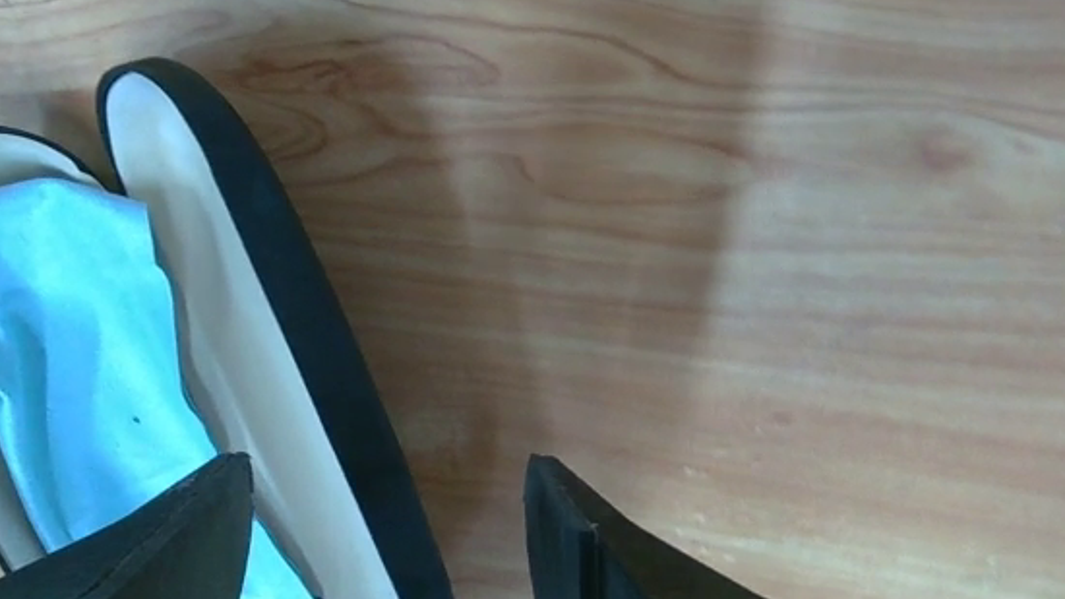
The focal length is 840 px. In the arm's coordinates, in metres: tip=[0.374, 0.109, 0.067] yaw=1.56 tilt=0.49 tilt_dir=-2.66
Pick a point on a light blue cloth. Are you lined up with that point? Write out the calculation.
Light blue cloth: pixel (18, 283)
Spot straight below the gripper: (394, 455)
Error right in the picture ≈ -0.086 m
Error up in the picture ≈ 0.022 m
Picture right, in the arm's axes = (cos(yaw), sin(yaw)) = (cos(1.56), sin(1.56)) = (0.011, 1.000)
Picture up, in the arm's axes = (-sin(yaw), cos(yaw)) = (-1.000, 0.011)
Move = error right × picture right + error up × picture up = -0.086 × (0.011, 1.000) + 0.022 × (-1.000, 0.011) = (-0.023, -0.086) m
Goal = tip + move = (0.374, 0.109) + (-0.023, -0.086) = (0.351, 0.023) m
Length of the move = √((-0.023)² + (-0.086)²) = 0.089 m
Lined up (within 0.02 m)? 0.089 ≥ 0.02, so no
